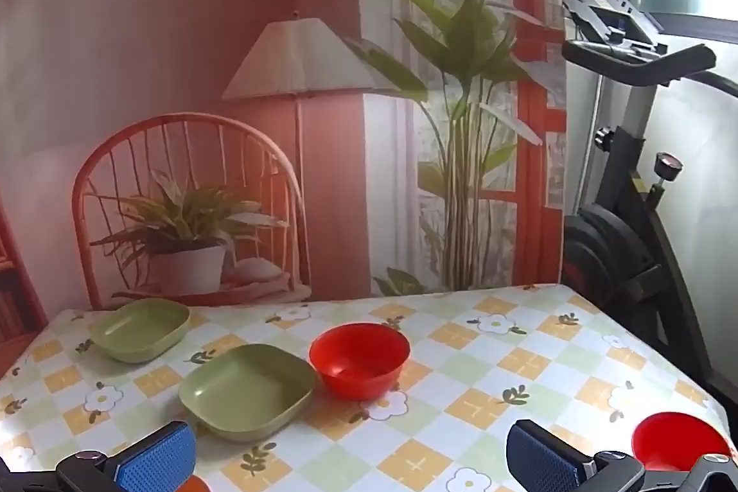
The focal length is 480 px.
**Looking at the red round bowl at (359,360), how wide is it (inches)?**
4.9 in

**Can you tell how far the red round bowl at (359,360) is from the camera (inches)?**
26.1 in

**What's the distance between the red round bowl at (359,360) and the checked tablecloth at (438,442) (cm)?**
17.6 cm

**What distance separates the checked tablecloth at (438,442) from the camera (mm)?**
537 mm

